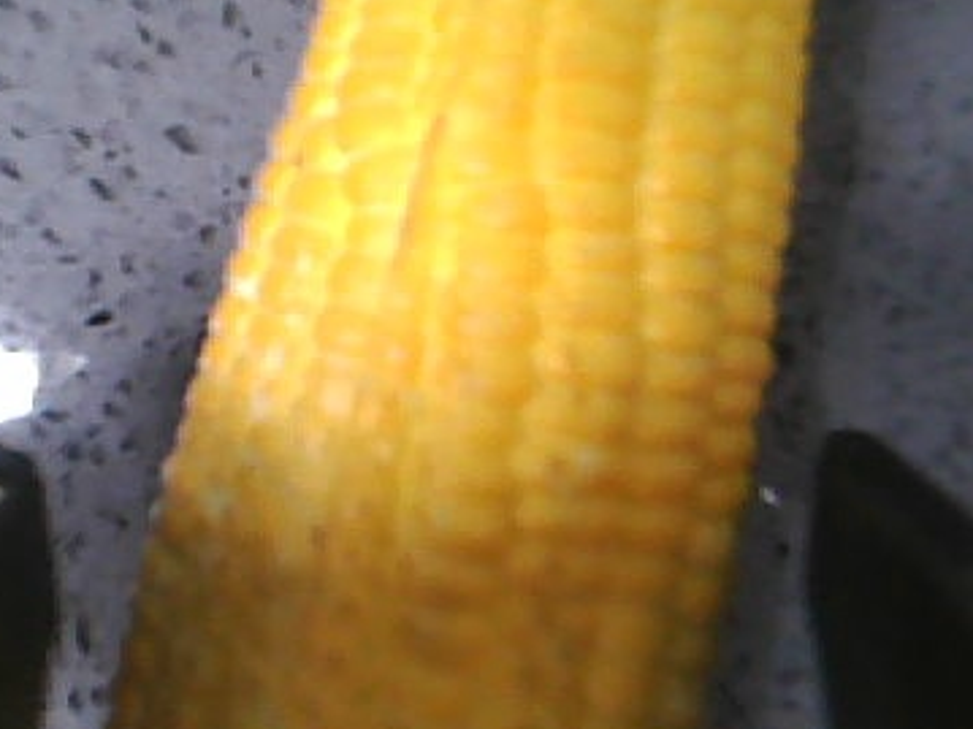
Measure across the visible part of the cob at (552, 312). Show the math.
True size ≈ 4.4 cm
Opposite edges: (237, 251), (770, 355)
Size in the image = √((770 − 237)² + (355 − 251)²) = 543 px
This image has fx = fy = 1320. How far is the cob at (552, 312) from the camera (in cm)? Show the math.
Depth = focal length × true size / size in the image = 1320 × 4.4 / 543 = 10.7 cm
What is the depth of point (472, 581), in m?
0.096
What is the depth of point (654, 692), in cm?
10.2
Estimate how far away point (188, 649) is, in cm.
10.1
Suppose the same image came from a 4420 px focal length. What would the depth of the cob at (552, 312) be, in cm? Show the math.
Depth = focal length × true size / size in the image = 4420 × 4.4 / 543 = 35.8 cm
